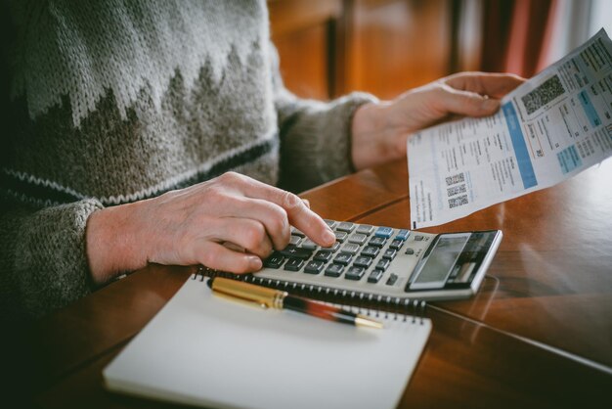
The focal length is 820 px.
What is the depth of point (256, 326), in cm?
54.0
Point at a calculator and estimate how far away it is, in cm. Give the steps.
Position in the image: (387, 262)
Opposite edges: (264, 262), (491, 260)
Size in pixels = sqrt((491 - 264)^2 + (262 - 260)^2) = 227 px
Actual size ≈ 16.5 cm
Depth = focal length * actual size / size in pixels = 820 * 16.5 / 227 = 59.6 cm
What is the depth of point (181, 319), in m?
0.55
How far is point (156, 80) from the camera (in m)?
0.79
